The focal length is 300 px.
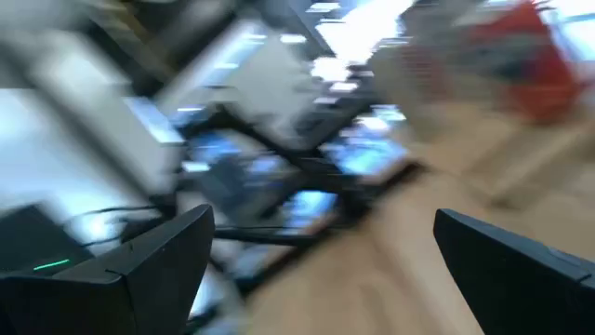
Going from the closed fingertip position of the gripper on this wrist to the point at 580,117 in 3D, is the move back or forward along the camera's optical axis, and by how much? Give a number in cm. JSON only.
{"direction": "forward", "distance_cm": 15.3}

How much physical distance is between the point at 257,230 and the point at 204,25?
237.7 cm

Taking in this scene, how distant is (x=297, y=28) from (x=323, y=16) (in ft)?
0.915

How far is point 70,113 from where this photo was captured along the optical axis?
2268 millimetres

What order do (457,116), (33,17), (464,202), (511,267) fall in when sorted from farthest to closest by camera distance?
(33,17) > (464,202) > (457,116) > (511,267)

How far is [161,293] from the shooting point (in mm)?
72

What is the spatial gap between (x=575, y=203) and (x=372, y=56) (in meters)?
0.314

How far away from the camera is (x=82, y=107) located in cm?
231.7

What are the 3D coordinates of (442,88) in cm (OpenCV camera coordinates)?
(18.4, -10.4, 39.4)

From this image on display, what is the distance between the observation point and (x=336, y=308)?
508 millimetres

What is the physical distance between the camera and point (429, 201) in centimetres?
56.6

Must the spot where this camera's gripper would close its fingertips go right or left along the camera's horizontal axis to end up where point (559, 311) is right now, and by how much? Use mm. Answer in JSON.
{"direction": "right", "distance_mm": 44}

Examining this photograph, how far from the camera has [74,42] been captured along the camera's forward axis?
2.335 meters

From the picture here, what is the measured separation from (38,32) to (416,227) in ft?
9.604

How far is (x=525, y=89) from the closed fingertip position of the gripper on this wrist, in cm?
28.9

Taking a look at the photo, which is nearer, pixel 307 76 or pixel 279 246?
pixel 279 246

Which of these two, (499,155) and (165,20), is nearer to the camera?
(499,155)

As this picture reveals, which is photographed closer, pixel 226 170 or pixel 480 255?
pixel 480 255

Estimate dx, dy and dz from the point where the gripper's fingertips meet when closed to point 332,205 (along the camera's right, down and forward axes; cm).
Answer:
(6.0, 6.9, 60.1)

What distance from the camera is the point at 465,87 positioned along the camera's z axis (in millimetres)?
368

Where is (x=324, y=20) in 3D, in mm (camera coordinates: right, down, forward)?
(182, -1195, 2422)

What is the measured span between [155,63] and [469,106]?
278.8 cm

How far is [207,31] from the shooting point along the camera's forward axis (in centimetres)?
257.9

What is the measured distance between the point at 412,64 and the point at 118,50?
2854 mm

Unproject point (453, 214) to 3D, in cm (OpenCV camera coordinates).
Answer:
(5.0, 1.5, 9.9)

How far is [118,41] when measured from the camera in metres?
2.502

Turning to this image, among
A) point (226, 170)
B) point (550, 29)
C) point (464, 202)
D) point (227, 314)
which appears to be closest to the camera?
point (550, 29)
